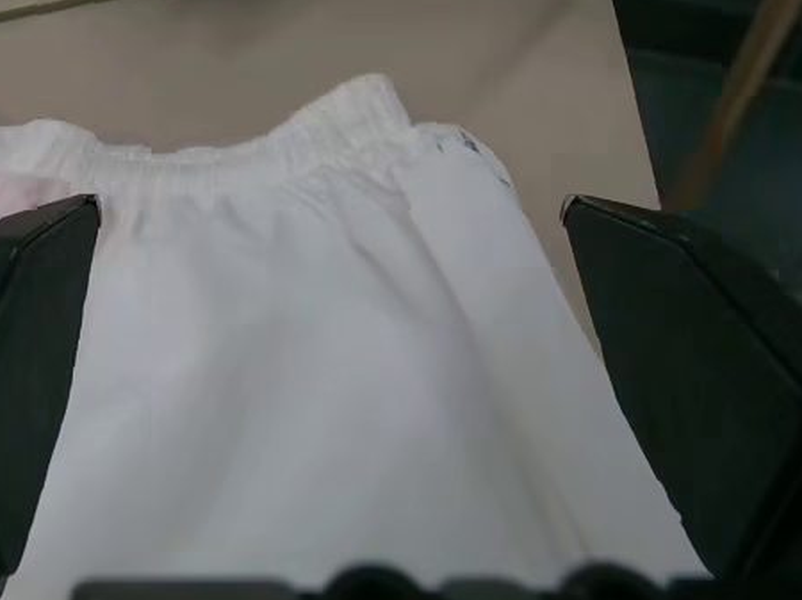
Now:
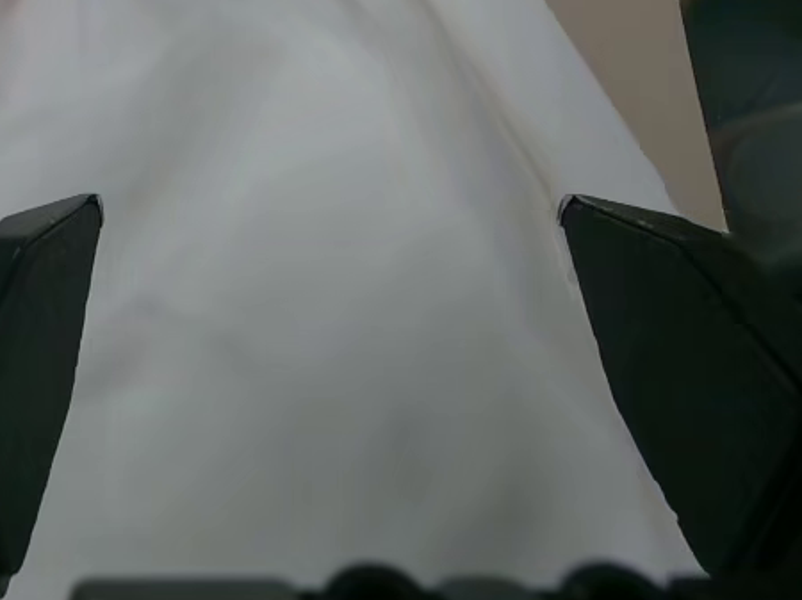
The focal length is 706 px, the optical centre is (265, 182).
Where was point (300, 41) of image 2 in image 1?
[343, 325]
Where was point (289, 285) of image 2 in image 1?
hidden
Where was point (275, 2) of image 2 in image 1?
[322, 283]
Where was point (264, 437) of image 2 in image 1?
out of view
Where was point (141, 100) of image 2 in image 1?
[199, 379]
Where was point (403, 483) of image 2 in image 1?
out of view
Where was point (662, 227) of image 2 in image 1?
on the gripper
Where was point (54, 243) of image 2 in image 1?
on the gripper
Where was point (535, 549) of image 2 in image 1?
out of view
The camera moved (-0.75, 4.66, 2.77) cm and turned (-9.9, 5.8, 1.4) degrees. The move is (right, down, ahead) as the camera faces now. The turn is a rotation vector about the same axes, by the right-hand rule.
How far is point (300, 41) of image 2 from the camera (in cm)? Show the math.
In image 1: (343, 325)
Lens distortion: small
Corrected for the turn = (343, 325) rotated by (9.9, -5.8, -1.4) degrees = (272, 200)
Shift in y = 200 - 41 = 159 px
Pixels from centre = 200 - 182 = 18 px
Depth = (focal length * move down - pixels from centre * move ahead) / shift = (706 * 4.66 - 18 * 2.77) / 159 = (3289.96 - 49.86) / 159 = 3240.1 / 159 = 20.4 cm
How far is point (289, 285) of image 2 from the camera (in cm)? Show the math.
In image 1: hidden, so can't triangulate
Depth ~ 16.4 cm
